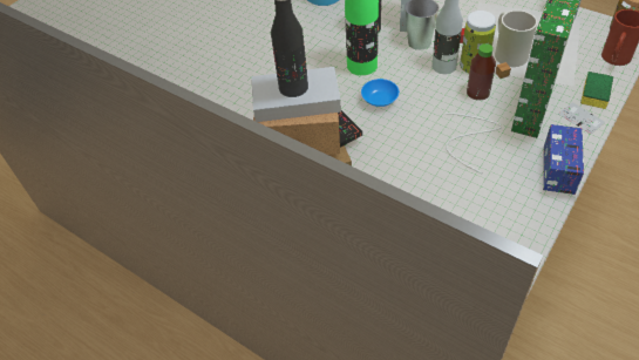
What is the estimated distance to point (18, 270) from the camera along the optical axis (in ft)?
6.786

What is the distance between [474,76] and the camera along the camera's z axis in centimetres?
136.7

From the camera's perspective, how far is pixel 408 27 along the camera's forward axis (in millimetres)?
1498

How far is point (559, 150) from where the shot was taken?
1.213m

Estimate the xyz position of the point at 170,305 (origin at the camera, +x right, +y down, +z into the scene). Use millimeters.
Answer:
(-466, 392, 1950)

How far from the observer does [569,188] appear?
1215 mm

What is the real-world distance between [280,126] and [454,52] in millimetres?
483

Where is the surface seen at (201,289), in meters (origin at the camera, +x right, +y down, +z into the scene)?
(-0.323, 0.297, 1.701)

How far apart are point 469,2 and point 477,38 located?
318mm

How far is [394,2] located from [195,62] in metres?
0.564

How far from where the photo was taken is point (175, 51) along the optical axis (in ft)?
5.231

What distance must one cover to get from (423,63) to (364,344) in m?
0.681

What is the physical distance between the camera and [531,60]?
118.5cm

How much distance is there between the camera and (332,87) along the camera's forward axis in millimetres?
1223
